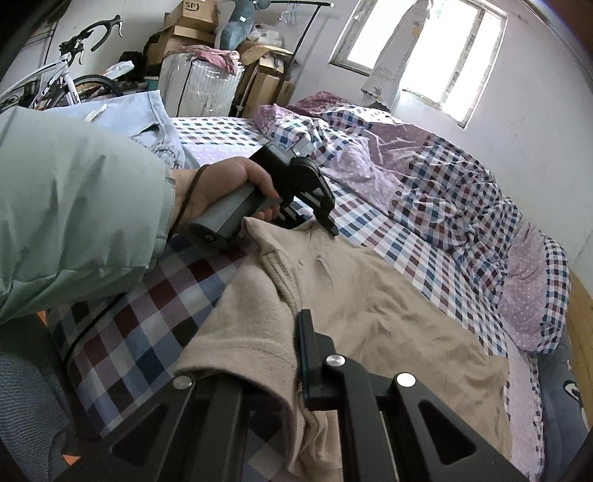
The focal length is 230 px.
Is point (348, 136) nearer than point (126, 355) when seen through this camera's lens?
No

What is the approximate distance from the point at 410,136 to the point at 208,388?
98.8 cm

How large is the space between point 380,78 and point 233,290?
132.9cm

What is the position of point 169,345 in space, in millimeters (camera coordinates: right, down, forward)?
(-108, 76, 169)

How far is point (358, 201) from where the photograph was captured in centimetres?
59.3

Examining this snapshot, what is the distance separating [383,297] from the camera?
283 millimetres

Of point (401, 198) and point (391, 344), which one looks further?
point (401, 198)

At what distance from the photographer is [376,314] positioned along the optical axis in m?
0.26

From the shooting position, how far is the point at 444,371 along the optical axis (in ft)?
0.72

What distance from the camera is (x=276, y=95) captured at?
1.22m

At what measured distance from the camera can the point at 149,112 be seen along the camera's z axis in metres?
0.31

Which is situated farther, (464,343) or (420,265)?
(420,265)

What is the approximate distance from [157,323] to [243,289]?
12.1cm

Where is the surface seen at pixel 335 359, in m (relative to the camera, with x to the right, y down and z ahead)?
(0.016, 0.039, 0.080)

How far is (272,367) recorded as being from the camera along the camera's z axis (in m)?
0.08

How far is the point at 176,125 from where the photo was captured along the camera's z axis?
21.92 inches

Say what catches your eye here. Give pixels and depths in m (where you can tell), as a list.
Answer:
- window [426,56]
- tan garment [370,304]: 0.270 m

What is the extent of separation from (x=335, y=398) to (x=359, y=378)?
0.01m
